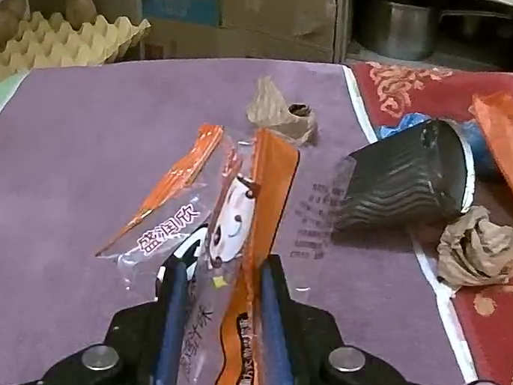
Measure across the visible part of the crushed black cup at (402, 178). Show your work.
Actual span ≈ 5.3 cm
Opposite edges: (398, 130), (406, 225)
Span in the image = √((406 − 398)² + (225 − 130)²) = 95 px
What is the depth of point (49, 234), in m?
0.278
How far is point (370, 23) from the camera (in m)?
0.912
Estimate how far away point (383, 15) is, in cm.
88.2
